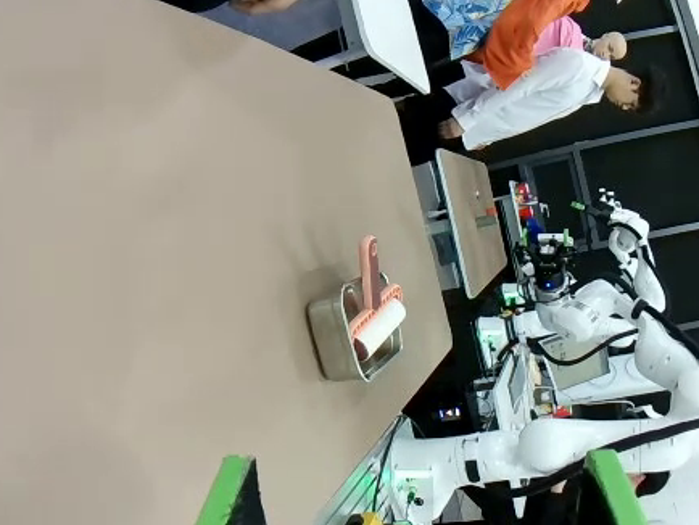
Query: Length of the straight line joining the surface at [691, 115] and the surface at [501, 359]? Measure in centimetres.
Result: It comes to 313.1 centimetres.
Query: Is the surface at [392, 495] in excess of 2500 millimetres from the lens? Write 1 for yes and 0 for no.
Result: 0
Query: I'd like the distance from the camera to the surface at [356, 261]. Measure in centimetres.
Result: It's 91.8 centimetres away.
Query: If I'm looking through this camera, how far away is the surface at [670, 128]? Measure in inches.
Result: Looks like 162.9 inches.
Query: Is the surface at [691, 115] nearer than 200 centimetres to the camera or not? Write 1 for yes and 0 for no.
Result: 0
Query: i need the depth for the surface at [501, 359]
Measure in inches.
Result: Close to 93.7 inches.
